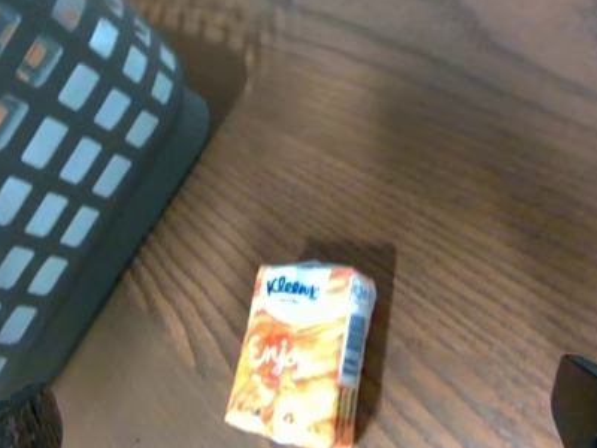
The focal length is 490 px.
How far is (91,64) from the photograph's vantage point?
0.829 feet

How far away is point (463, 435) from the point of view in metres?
0.182

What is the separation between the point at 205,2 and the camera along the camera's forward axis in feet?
1.339

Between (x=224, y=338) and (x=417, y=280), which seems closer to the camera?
(x=417, y=280)

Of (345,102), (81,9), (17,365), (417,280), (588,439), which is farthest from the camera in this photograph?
(17,365)

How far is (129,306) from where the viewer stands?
1.050 ft

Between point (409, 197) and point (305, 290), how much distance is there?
0.068m

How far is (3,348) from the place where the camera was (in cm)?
29.0

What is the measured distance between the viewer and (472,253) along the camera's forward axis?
0.207 meters

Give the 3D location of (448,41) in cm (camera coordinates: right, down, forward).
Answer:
(7.8, -9.5, 25.4)

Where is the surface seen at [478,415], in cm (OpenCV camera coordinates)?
(6.8, 7.3, 18.2)

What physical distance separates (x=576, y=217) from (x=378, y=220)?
0.085 metres

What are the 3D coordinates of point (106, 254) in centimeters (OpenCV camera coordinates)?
(-12.6, 2.0, 31.6)

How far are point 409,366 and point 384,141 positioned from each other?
0.115 m

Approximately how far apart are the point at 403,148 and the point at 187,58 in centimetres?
22.4

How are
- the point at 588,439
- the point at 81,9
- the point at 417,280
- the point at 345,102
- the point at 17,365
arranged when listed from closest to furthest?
the point at 588,439, the point at 417,280, the point at 81,9, the point at 345,102, the point at 17,365

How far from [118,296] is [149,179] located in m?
0.085

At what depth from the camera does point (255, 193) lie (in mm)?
292

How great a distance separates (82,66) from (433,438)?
241 millimetres

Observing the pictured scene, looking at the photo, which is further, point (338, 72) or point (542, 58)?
point (338, 72)

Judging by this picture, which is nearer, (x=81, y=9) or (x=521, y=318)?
(x=521, y=318)

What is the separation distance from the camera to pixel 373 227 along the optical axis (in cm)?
23.9

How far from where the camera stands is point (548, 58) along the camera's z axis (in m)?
0.220
